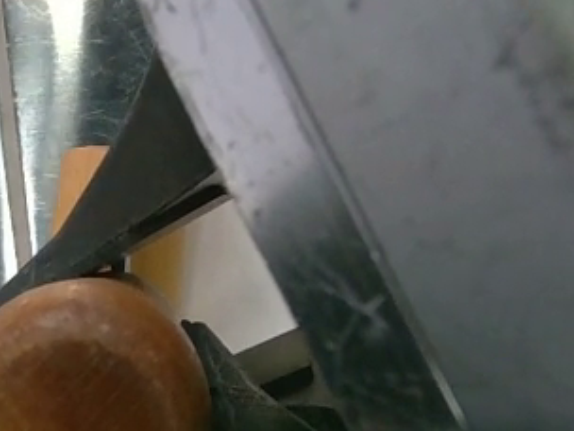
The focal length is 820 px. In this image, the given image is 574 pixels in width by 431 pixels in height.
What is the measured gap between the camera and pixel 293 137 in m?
0.069

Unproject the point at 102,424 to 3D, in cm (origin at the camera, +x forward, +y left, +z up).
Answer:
(8.9, 2.1, -2.3)

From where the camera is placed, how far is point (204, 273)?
0.868ft

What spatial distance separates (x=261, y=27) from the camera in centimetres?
6.7

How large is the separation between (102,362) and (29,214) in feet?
0.604

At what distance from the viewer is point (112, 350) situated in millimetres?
90

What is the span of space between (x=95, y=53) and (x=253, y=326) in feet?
0.349

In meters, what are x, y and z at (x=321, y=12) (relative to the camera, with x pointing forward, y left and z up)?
(0.063, -0.002, 0.015)

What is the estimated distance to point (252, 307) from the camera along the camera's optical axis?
265mm

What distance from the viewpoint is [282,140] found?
0.070 meters

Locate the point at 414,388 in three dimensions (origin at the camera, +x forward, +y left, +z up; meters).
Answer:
(0.070, -0.010, -0.014)

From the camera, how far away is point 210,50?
0.071 meters

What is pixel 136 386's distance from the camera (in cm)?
9.0

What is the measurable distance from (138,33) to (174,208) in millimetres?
161

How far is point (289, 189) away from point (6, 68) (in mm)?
225

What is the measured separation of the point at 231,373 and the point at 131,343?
2.6 centimetres

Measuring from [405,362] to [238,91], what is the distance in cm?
2.6

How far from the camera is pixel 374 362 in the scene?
0.072 meters
